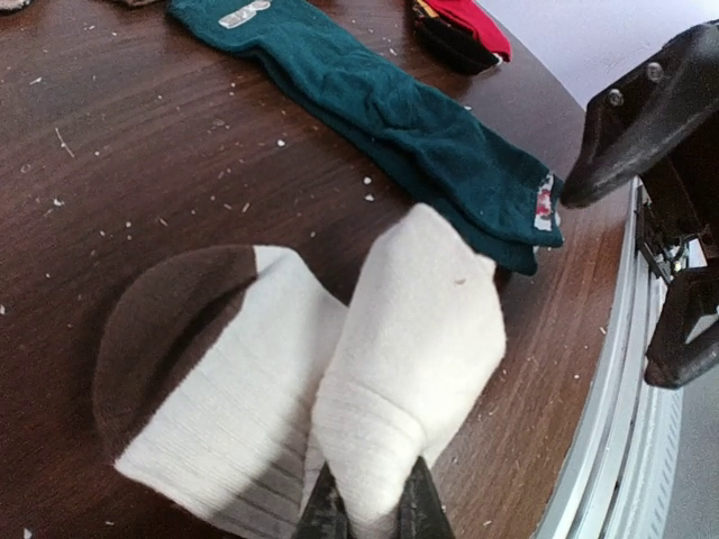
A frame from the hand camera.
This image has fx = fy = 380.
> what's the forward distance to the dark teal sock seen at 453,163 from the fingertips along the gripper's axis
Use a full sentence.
Along the gripper's pointing direction, the dark teal sock seen at 453,163 lies ahead of the fingertips by 4.9 inches.
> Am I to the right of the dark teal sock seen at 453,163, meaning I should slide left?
no
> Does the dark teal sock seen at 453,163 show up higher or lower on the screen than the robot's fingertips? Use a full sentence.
In the photo, the dark teal sock seen at 453,163 appears higher than the robot's fingertips.
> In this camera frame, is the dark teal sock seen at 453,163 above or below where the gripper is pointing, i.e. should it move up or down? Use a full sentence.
Aiming the end effector at the dark teal sock seen at 453,163 requires, in the camera image, a move up.
